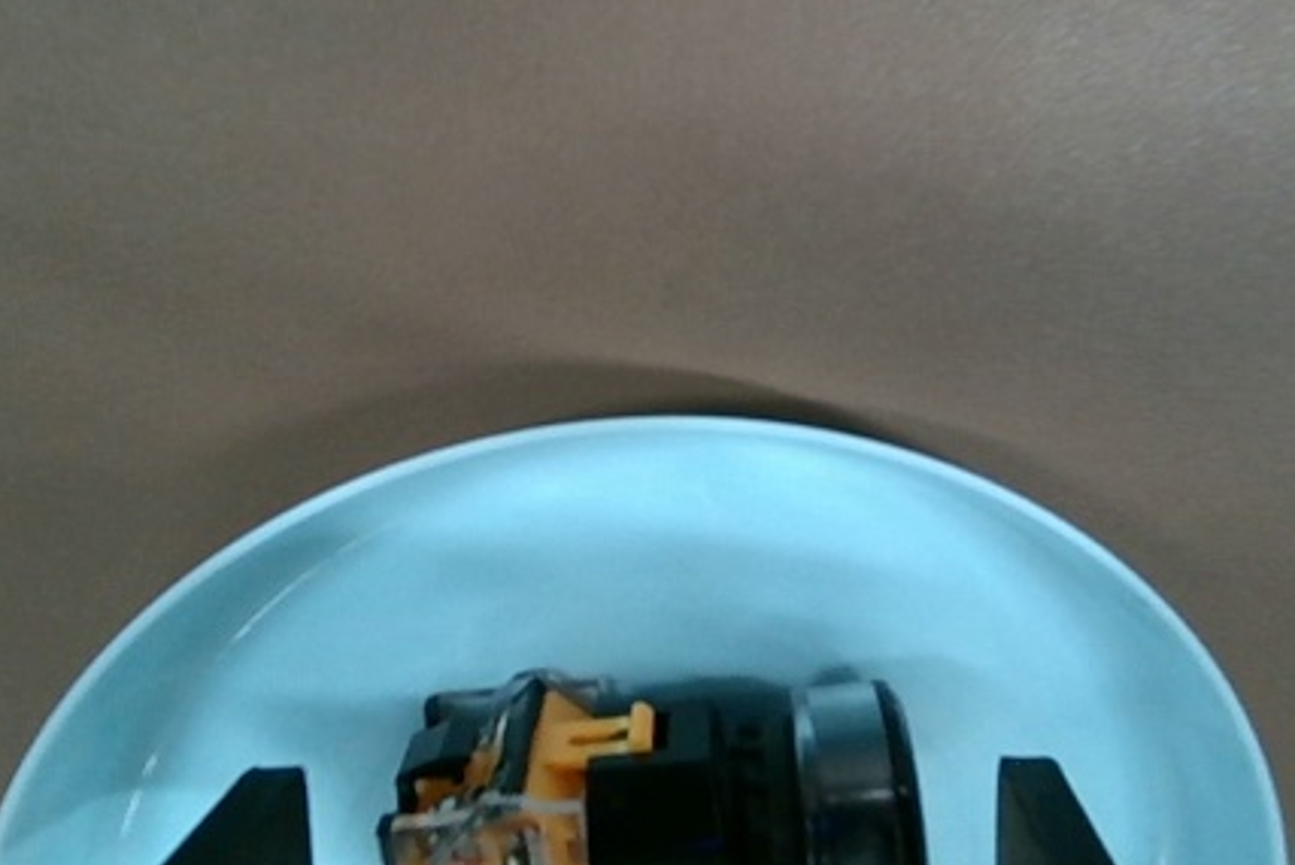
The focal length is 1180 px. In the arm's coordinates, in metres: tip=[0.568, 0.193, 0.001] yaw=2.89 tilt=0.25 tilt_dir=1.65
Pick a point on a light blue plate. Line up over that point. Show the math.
Light blue plate: at (668, 526)
Where the gripper would land: (660, 785)
Error right in the picture: about 0.003 m
Error up in the picture: about 0.036 m
Picture right, in the arm's axes = (cos(yaw), sin(yaw)) = (cos(2.89), sin(2.89)) = (-0.969, 0.249)
Picture up, in the arm's axes = (-sin(yaw), cos(yaw)) = (-0.249, -0.969)
Move = error right * picture right + error up * picture up = 0.003 * (-0.969, 0.249) + 0.036 * (-0.249, -0.969) = (-0.012, -0.034) m
Target = tip + move = (0.568, 0.193) + (-0.012, -0.034) = (0.556, 0.159) m
Distance to move = sqrt((-0.012)^2 + (-0.034)^2) = 0.036 m
Lined up already (within 0.02 m)? 0.036 >= 0.02, so no
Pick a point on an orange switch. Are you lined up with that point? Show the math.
Orange switch: at (638, 857)
Where the gripper would land: (660, 785)
Error right in the picture: about -0.003 m
Error up in the picture: about 0.005 m, after correcting for the viewing angle (in raw pixels, the point is below the landing spot)
Picture right, in the arm's axes = (cos(yaw), sin(yaw)) = (cos(2.89), sin(2.89)) = (-0.969, 0.249)
Picture up, in the arm's axes = (-sin(yaw), cos(yaw)) = (-0.249, -0.969)
Move = error right * picture right + error up * picture up = -0.003 * (-0.969, 0.249) + 0.005 * (-0.249, -0.969) = (0.002, -0.006) m
Target = tip + move = (0.568, 0.193) + (0.002, -0.006) = (0.570, 0.187) m
Distance to move = sqrt(0.002^2 + (-0.006)^2) = 0.006 m
Lined up (within 0.02 m)? 0.006 < 0.02, so yes
